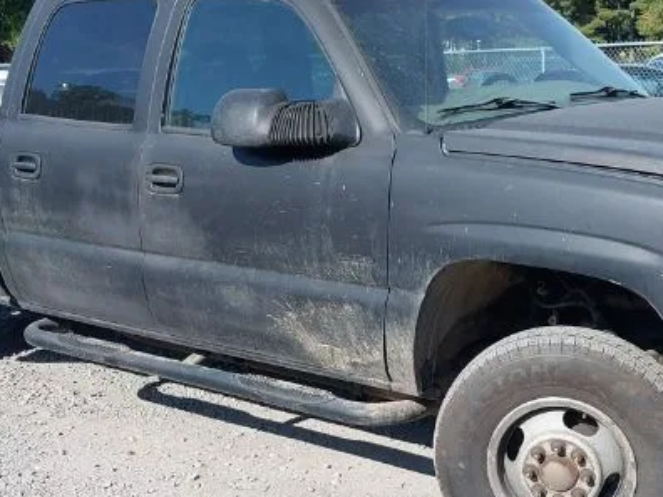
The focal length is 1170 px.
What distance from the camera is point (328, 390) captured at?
16.2 feet

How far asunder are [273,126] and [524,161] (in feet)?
2.94

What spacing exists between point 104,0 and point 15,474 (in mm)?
2130

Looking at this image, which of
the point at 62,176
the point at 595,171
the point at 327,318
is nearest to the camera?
the point at 595,171

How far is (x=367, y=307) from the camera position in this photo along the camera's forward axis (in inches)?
166

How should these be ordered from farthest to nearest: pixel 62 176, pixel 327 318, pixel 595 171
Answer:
pixel 62 176 > pixel 327 318 > pixel 595 171

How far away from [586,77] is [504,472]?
182cm

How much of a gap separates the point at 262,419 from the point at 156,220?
4.33 ft

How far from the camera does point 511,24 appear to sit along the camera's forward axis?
494cm

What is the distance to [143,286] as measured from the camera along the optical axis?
196 inches

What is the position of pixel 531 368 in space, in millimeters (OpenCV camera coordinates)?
(658, 396, 3796)

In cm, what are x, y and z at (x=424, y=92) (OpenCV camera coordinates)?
(34, -57, 432)

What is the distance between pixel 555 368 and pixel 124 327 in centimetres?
221

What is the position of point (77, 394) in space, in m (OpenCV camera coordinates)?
(-1.34, 0.77, 6.23)

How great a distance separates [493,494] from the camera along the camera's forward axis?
3.92 metres

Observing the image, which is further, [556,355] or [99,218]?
[99,218]

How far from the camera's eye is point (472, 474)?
13.0 ft

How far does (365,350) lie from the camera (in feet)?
14.1

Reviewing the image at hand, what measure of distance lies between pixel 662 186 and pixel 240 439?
2620 mm

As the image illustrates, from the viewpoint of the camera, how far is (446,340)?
431cm

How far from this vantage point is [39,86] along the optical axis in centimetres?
551

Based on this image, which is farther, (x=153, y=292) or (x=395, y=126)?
(x=153, y=292)
